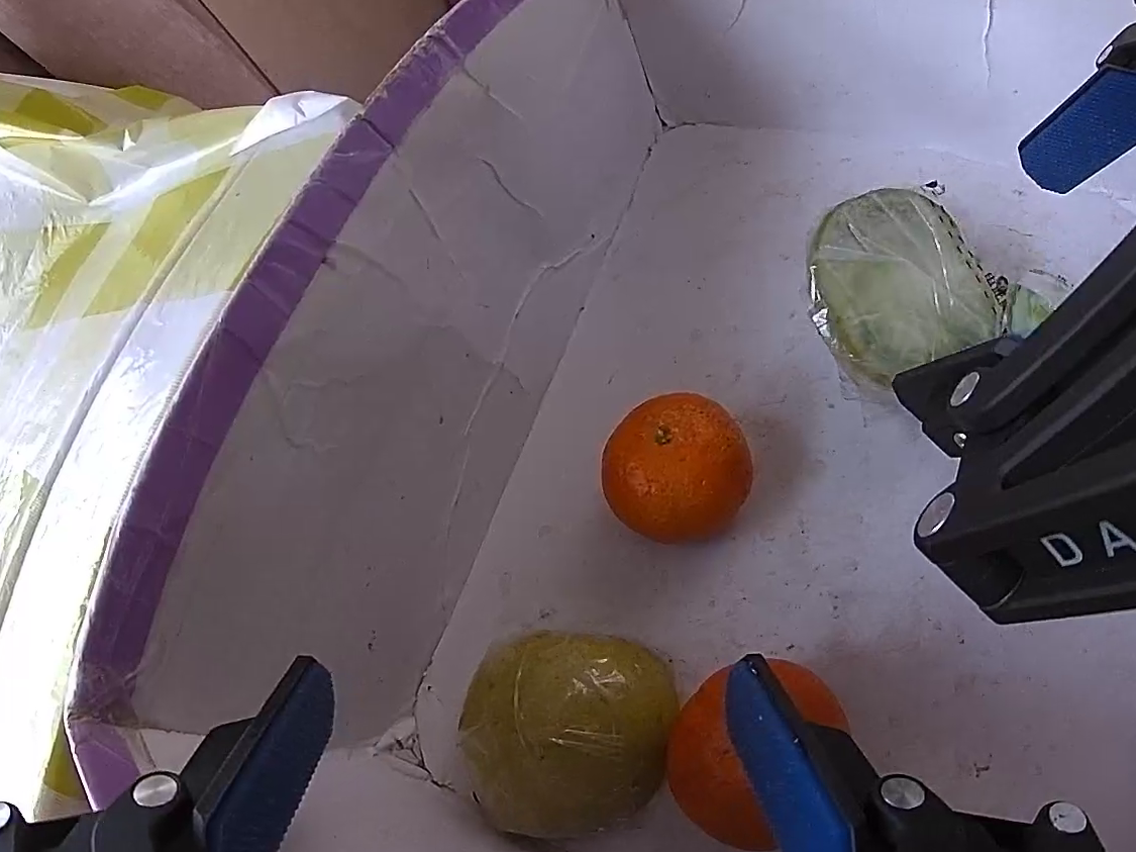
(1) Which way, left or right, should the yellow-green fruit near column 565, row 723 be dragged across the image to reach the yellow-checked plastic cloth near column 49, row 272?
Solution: left
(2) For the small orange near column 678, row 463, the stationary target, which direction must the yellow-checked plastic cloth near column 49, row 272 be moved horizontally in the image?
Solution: right
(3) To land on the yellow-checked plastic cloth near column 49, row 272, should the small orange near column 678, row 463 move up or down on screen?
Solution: up
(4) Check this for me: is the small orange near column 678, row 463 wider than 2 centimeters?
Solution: yes
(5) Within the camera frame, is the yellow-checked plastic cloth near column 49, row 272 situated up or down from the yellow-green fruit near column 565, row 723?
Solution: up
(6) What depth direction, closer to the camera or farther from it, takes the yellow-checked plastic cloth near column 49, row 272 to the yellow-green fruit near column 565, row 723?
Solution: closer
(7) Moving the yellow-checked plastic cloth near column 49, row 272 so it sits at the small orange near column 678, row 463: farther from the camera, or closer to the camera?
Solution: closer
